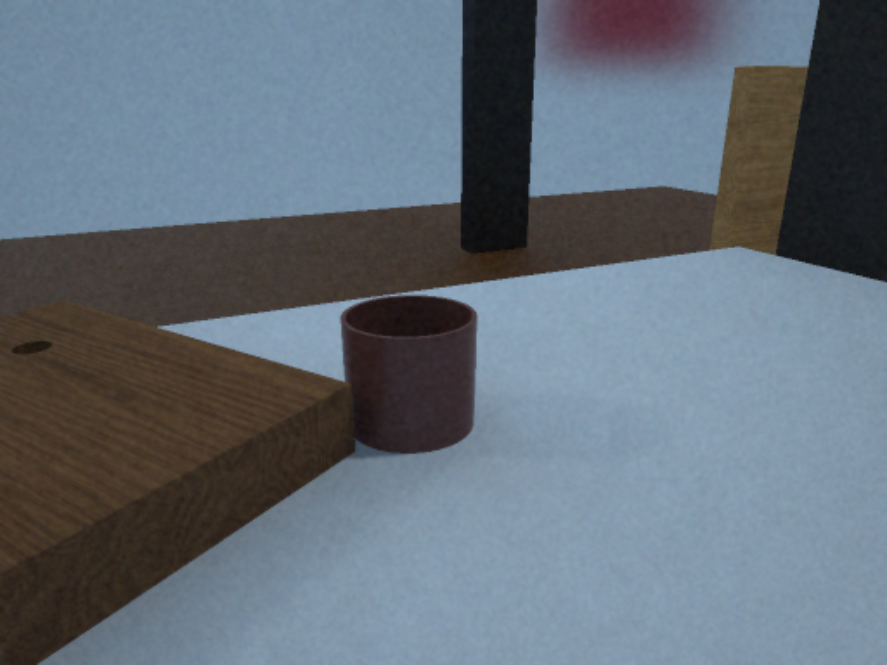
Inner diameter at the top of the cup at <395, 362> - 5.6 cm
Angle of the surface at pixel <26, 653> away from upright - 0°
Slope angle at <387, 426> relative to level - 89°
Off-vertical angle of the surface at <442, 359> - 0°
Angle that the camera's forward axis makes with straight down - 70°
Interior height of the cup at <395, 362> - 4.8 cm
